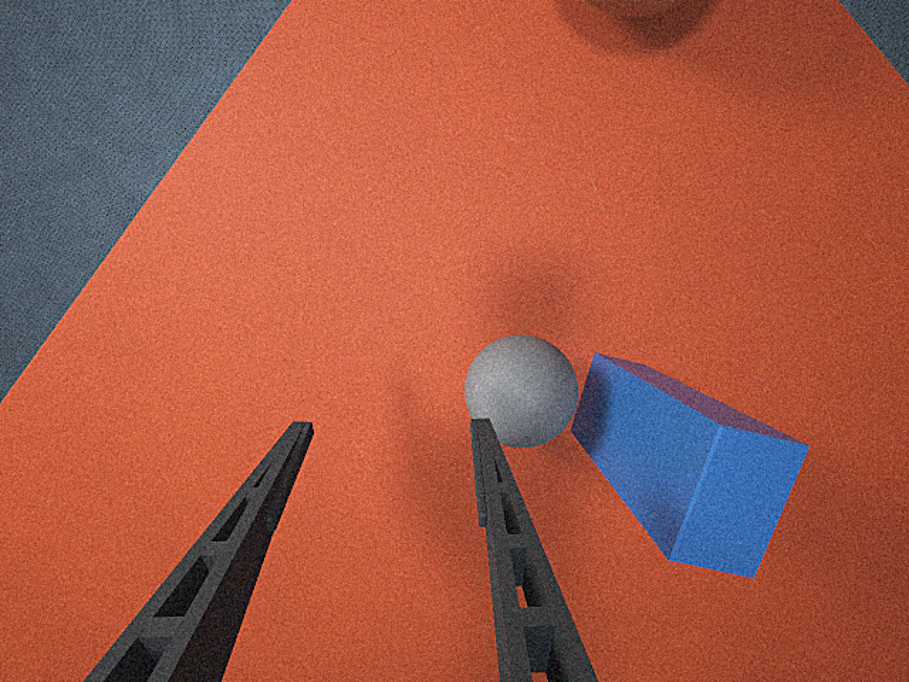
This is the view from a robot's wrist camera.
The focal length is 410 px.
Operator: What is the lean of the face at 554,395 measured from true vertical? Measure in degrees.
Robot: 64
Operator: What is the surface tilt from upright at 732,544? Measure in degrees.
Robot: 90
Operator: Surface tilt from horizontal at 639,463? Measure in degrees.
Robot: 90
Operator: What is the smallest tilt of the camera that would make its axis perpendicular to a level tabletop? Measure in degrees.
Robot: 10
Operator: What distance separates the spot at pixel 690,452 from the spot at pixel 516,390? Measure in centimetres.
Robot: 7
